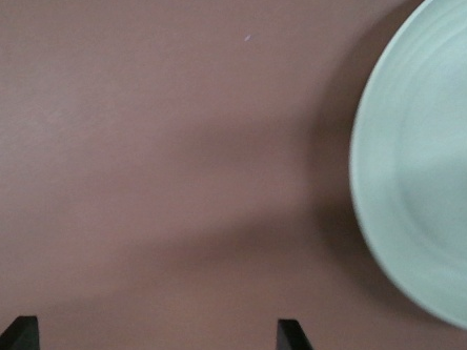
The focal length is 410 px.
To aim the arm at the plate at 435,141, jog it 16 cm right and 7 cm up.
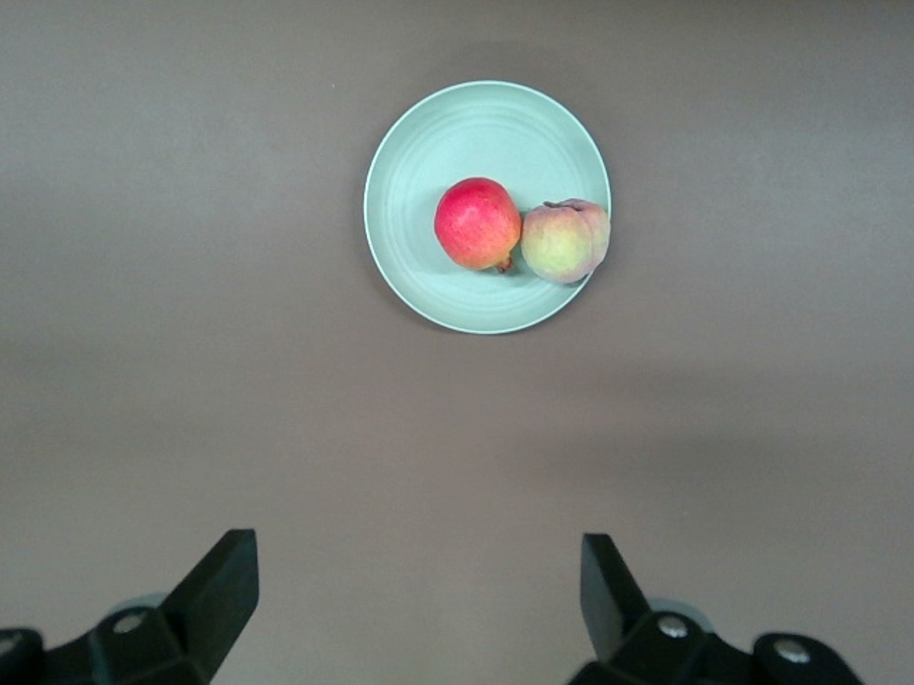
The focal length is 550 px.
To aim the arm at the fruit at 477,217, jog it 3 cm right and 13 cm up.
